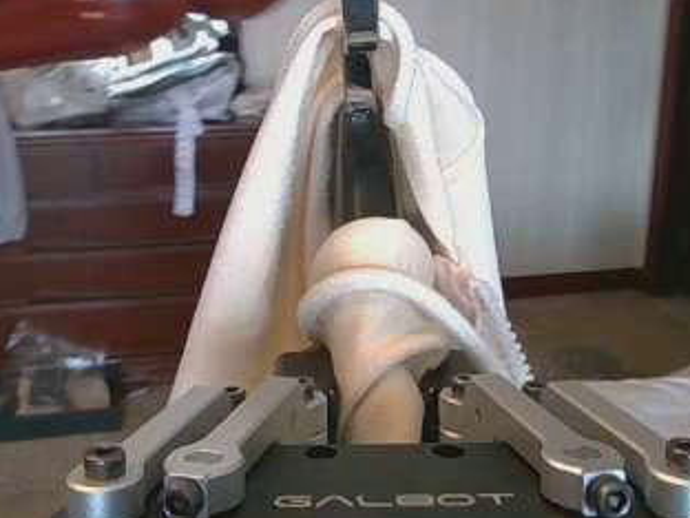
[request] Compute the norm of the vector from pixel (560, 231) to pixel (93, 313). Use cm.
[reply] 202.0 cm
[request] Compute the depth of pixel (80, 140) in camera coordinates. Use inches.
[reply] 108.1 in
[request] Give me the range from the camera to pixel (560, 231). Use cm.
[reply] 383.7 cm
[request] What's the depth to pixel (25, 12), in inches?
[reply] 8.8 in
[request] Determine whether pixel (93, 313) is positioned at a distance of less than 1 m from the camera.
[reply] no
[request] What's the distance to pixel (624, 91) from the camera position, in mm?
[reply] 3716 mm
